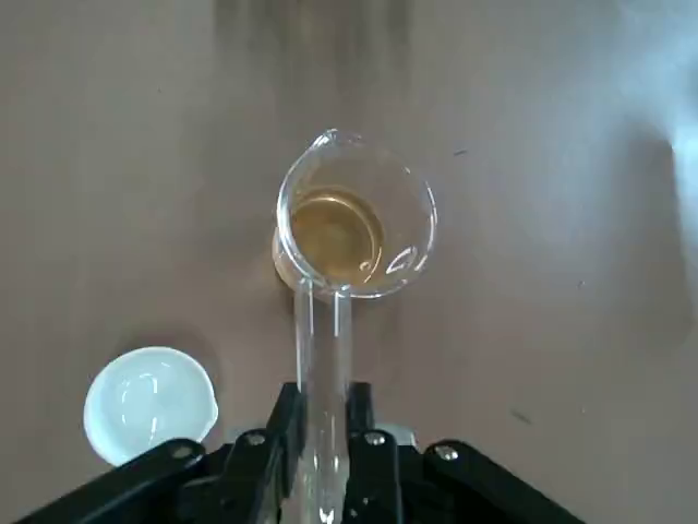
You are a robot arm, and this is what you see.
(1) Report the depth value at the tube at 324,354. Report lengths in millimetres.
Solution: 254 mm
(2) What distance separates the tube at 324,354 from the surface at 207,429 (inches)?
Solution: 3.1 in
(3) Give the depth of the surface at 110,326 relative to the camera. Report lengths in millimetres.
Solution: 253 mm
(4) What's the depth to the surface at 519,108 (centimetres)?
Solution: 35.5 cm
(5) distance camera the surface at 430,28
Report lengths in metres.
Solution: 0.342 m
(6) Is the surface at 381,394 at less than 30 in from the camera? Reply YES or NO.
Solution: YES
